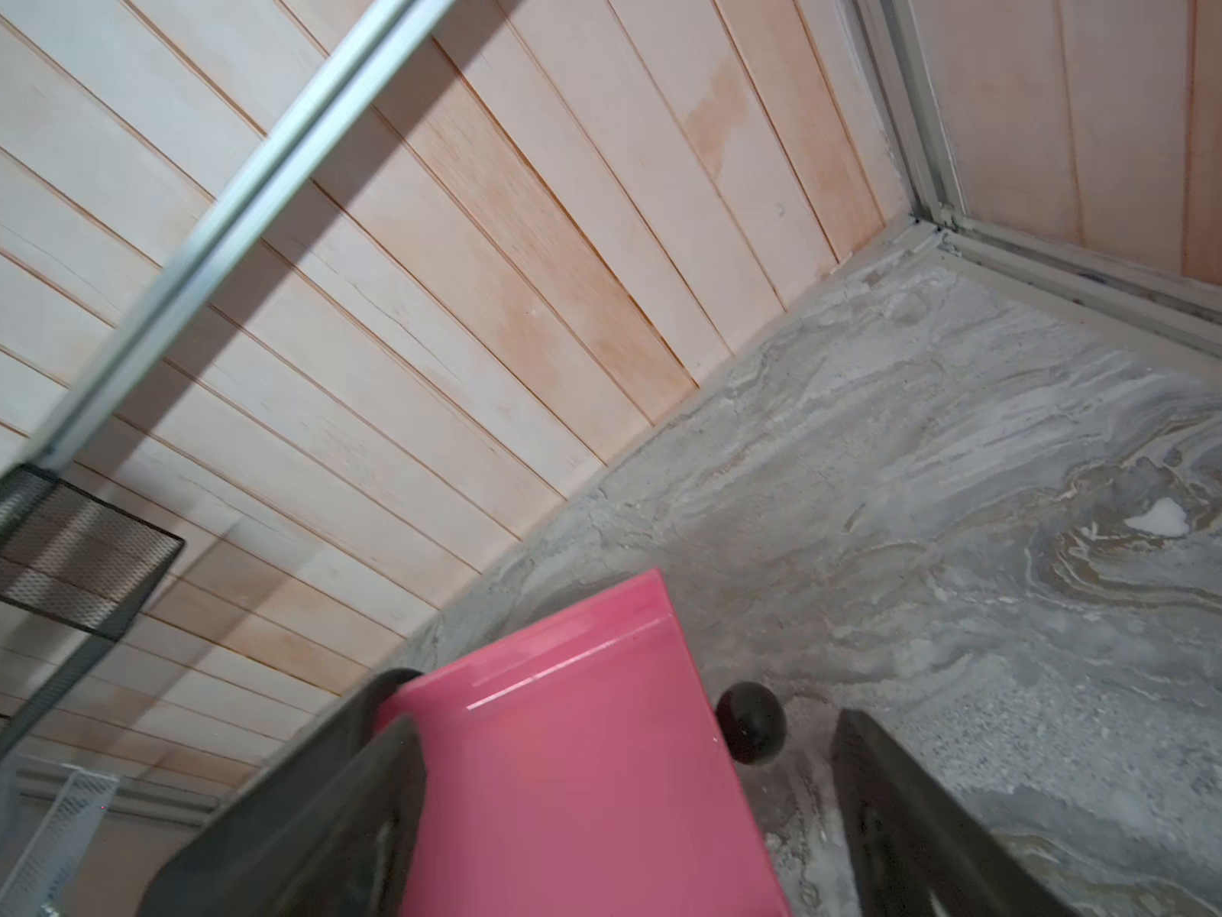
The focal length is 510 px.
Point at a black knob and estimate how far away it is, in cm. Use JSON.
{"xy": [748, 711], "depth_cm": 21.9}
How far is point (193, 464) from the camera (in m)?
0.518
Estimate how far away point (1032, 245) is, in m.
0.420
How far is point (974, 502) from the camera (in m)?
0.313
